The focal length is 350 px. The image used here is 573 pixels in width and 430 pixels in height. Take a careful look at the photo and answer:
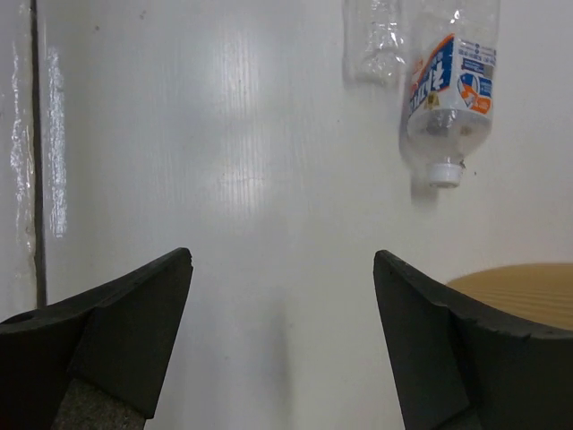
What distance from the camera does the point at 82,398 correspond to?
75 mm

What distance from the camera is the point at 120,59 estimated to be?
30.1cm

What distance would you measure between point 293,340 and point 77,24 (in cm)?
33.1

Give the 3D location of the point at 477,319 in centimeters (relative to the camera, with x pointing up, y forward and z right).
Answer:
(-2.3, 7.6, 4.0)

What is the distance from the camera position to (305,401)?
12.26 inches

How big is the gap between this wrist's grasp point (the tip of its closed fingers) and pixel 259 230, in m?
0.168

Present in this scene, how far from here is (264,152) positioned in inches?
12.66

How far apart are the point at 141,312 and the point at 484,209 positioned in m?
0.362

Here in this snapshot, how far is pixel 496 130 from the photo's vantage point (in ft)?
1.241

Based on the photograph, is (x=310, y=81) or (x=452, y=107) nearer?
(x=452, y=107)

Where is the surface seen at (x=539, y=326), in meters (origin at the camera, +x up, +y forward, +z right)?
(-0.024, 0.072, 0.051)

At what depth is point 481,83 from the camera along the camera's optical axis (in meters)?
0.304

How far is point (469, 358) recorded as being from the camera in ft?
0.224

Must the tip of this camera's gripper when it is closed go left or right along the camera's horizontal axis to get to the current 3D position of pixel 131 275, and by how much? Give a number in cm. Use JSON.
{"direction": "left", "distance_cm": 4.6}

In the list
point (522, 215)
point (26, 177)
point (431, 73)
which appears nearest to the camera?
point (26, 177)

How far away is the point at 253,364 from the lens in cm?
30.5

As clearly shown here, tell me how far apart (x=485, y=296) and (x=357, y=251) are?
4.42 inches

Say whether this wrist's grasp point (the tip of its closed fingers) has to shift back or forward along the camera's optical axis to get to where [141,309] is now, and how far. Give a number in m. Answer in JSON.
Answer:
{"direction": "back", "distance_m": 0.047}

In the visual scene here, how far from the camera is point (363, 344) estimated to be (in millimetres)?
327

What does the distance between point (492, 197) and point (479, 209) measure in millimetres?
22

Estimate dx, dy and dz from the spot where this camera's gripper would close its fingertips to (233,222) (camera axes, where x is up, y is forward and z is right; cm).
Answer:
(1.0, 16.2, -4.8)

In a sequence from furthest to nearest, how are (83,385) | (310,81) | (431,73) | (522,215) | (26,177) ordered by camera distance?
(522,215) > (310,81) > (431,73) > (26,177) > (83,385)

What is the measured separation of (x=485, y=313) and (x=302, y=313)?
9.79 inches

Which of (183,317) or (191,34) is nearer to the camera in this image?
(183,317)

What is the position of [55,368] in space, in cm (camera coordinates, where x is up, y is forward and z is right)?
(-3.0, 6.7, -4.6)

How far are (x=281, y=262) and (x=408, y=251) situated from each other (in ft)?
0.417

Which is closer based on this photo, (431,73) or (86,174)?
(86,174)
